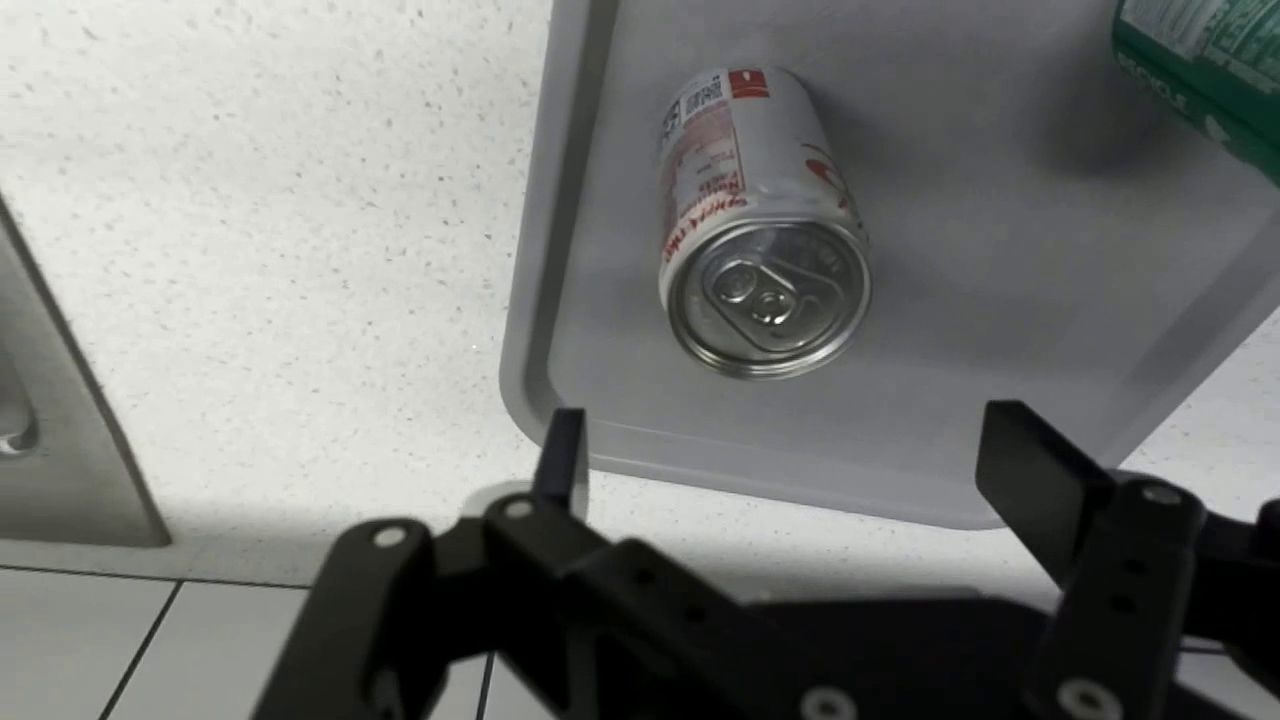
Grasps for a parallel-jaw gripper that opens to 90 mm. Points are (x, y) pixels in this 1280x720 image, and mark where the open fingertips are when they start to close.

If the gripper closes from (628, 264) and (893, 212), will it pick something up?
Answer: Yes

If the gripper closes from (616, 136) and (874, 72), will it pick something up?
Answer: No

